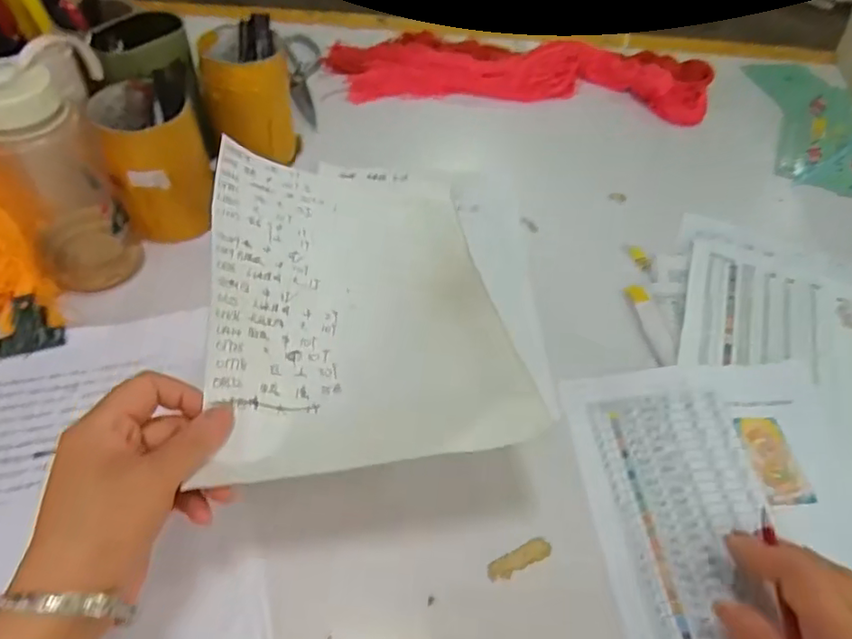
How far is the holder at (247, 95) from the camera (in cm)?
60.5
